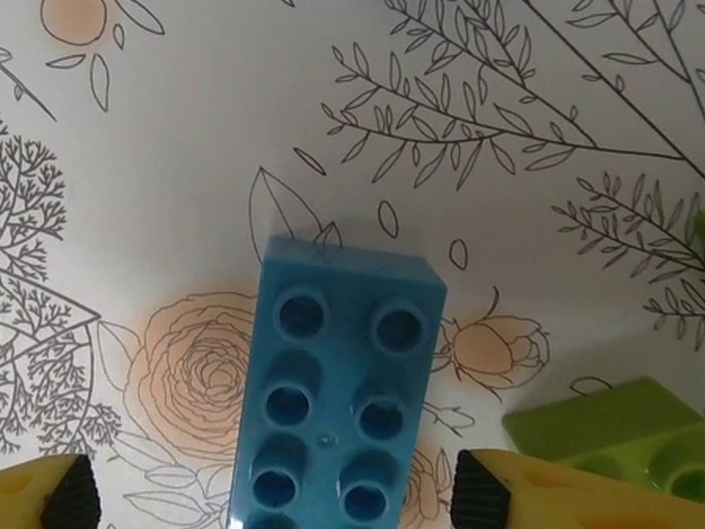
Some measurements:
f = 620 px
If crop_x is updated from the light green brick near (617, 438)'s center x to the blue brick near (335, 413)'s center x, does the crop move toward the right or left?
left

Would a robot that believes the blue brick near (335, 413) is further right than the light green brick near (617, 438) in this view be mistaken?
yes

